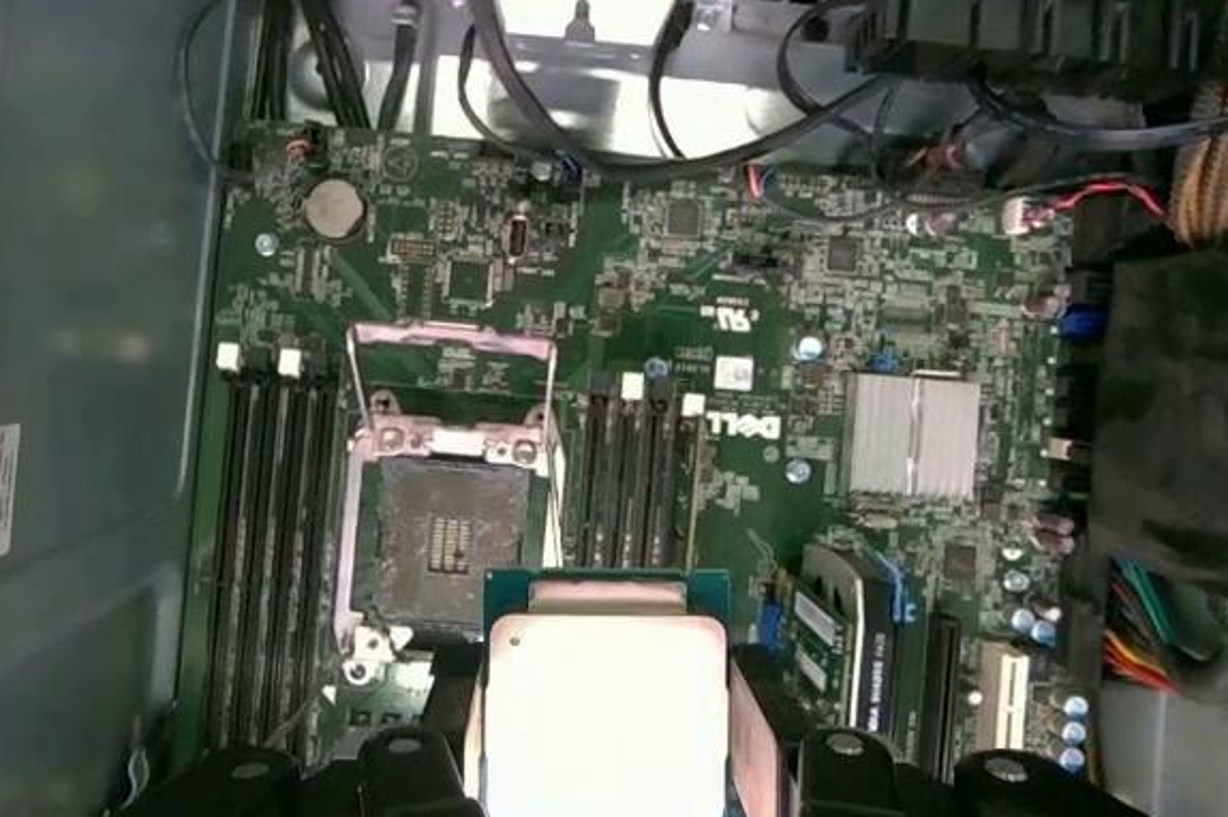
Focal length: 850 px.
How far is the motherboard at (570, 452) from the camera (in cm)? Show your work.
True size ≈ 30.2 cm
Edge pixels: (201, 441), (1047, 468)
Size in pixels = √((1047 - 201)² + (468 - 441)²) = 846 px
Distance from the camera = focal length × true size / size in pixels = 850 × 30.2 / 846 = 30.3 cm
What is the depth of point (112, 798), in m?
0.267
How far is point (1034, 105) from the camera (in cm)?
28.7
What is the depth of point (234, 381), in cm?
29.1
